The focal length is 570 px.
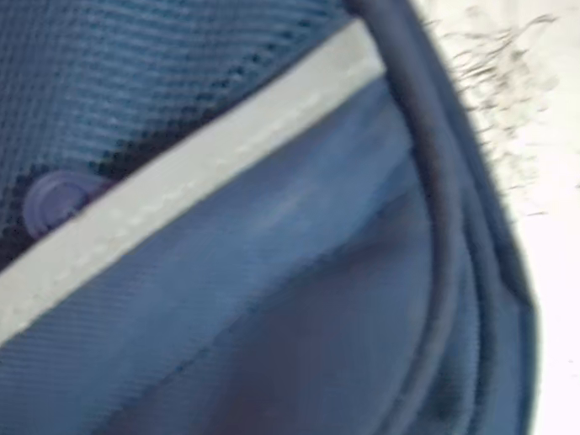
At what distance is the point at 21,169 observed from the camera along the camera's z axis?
3.58 inches

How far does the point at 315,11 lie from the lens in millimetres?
105

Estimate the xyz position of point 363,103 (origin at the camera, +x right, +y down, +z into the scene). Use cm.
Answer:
(1.0, -1.7, 10.2)

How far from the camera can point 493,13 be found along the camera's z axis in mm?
277

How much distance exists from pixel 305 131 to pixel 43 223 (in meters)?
0.045

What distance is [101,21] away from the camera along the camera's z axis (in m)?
0.096

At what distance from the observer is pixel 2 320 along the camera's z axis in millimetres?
85

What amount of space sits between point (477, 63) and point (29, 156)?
0.216 m

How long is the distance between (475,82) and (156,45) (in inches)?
7.63

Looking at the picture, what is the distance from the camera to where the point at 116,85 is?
0.096 m

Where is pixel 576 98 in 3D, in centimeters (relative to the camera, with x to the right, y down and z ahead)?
(10.6, -4.2, 28.4)

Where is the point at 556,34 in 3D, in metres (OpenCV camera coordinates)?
(0.099, -0.066, 0.286)

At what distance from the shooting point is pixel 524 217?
0.870 ft

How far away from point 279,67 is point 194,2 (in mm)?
18

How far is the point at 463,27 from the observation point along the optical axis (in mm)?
270

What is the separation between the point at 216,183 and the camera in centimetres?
9.3
